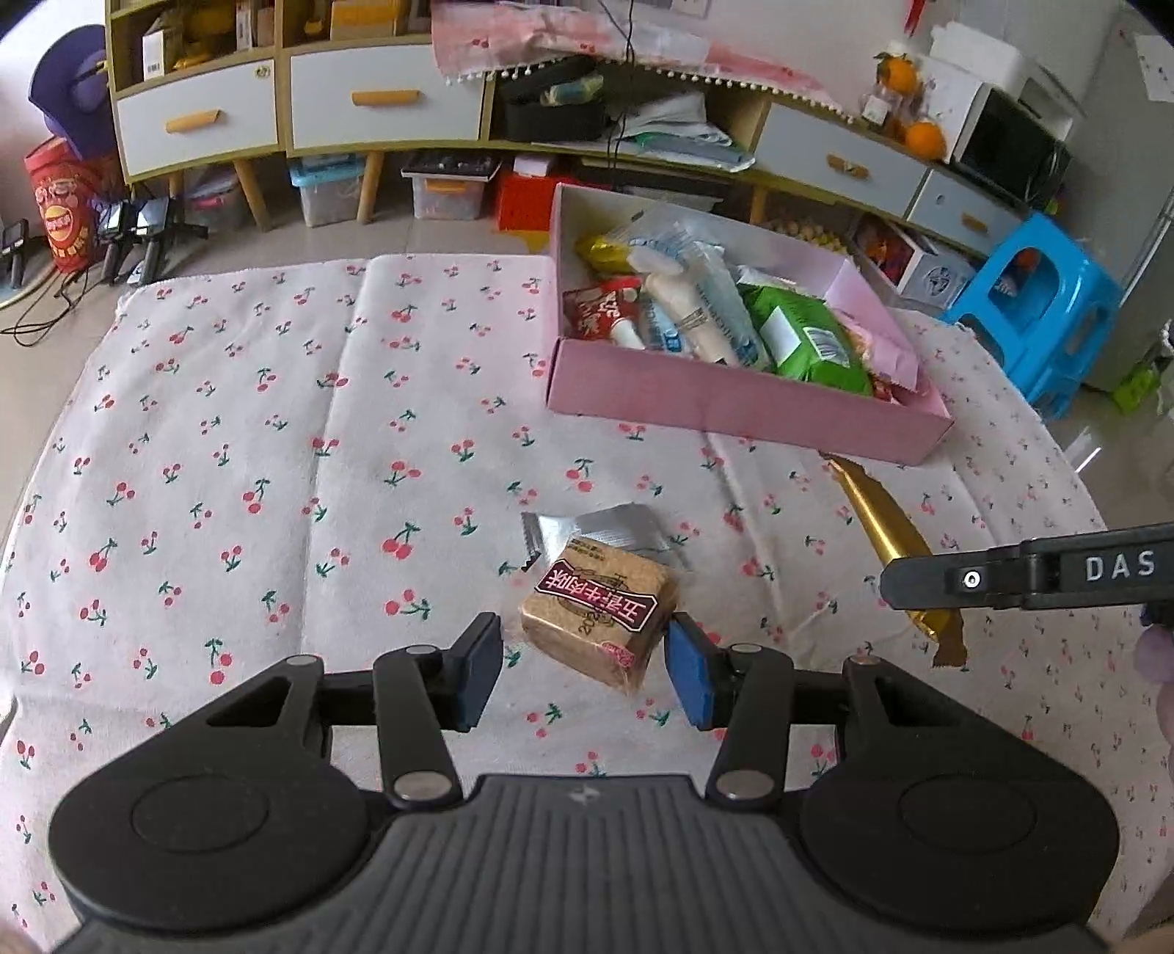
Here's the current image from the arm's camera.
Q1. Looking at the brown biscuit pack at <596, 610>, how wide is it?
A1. 3.7 centimeters, roughly.

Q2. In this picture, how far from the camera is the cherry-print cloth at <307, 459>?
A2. 22.8 centimeters, roughly.

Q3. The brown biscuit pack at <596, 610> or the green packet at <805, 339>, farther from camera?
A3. Looks like the green packet.

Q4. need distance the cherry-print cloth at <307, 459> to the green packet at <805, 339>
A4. About 27.0 centimeters, straight-line.

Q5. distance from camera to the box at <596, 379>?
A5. Its depth is about 25.1 centimeters.

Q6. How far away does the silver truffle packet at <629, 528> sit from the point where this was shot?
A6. I'd estimate 22.1 centimeters.

